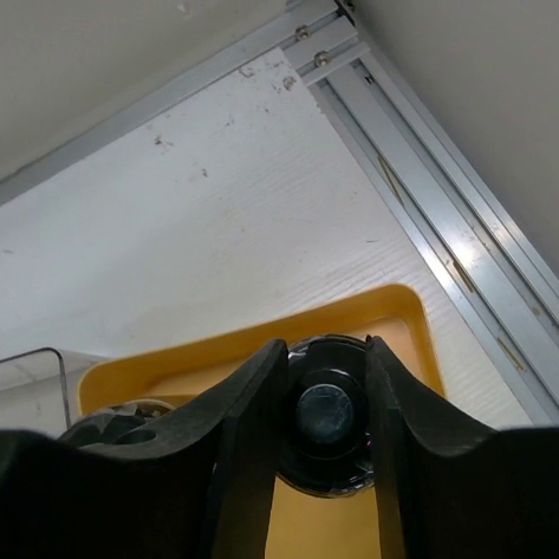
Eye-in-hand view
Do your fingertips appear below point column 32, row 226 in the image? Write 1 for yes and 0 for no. 1
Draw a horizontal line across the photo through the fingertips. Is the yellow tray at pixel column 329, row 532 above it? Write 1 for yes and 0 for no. 0
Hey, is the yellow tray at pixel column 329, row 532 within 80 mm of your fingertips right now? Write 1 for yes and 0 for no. 0
